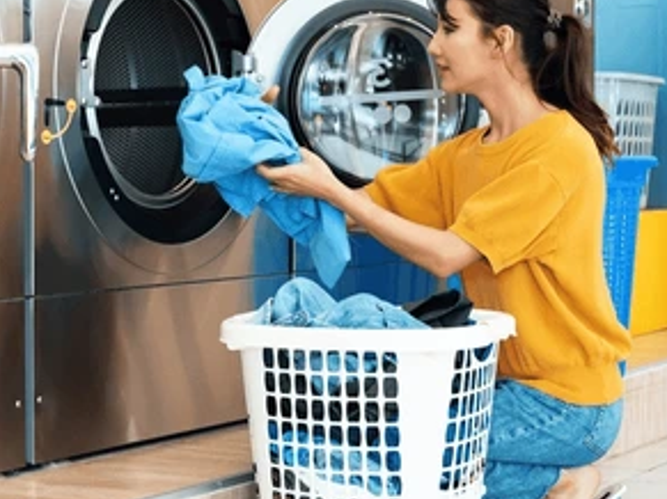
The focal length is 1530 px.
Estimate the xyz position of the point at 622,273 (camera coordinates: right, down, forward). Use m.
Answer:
(0.69, 0.06, 3.63)

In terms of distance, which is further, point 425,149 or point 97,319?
point 425,149

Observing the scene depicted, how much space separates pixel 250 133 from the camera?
2446 millimetres

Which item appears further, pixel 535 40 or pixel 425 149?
pixel 425 149

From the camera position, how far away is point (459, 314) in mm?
2430

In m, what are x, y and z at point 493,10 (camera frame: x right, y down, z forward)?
(0.28, -0.42, 2.65)

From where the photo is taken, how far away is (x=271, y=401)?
2362mm

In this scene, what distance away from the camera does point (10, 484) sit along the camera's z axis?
2520mm

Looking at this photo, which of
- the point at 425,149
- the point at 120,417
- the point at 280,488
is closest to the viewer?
the point at 280,488

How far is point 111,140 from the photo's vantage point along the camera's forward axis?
9.38 feet

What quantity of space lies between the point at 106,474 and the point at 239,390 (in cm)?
58

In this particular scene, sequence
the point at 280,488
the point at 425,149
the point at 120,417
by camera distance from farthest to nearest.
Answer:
the point at 425,149, the point at 120,417, the point at 280,488

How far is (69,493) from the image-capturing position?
7.98 feet

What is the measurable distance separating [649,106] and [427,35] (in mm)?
1612

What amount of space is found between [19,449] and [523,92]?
3.50ft

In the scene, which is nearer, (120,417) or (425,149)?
(120,417)

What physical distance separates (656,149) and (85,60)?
2.91 metres

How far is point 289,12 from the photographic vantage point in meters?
3.12

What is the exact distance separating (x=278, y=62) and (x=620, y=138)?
1.92m

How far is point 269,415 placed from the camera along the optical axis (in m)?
2.36

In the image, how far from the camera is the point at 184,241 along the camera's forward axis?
293 cm

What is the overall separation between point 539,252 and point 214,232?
727 millimetres

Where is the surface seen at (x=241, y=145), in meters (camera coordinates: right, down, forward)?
(-0.14, -0.16, 2.42)
